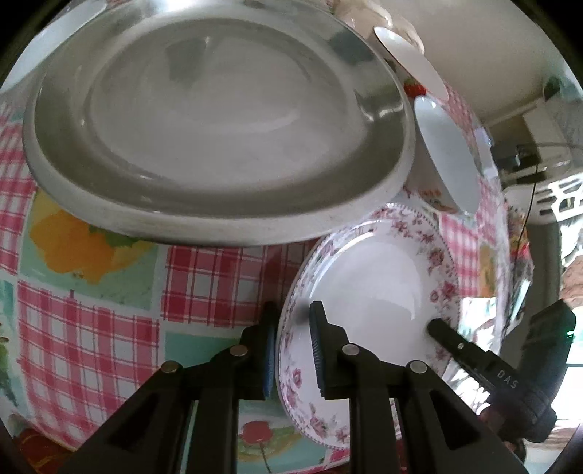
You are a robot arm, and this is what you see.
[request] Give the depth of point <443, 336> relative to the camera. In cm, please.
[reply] 14.5
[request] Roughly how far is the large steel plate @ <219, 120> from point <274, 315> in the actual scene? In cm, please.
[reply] 11.3
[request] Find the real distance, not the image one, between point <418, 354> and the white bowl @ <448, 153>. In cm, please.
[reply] 19.0
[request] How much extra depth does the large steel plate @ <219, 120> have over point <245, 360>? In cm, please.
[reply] 3.7
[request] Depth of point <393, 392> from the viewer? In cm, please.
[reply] 6.2
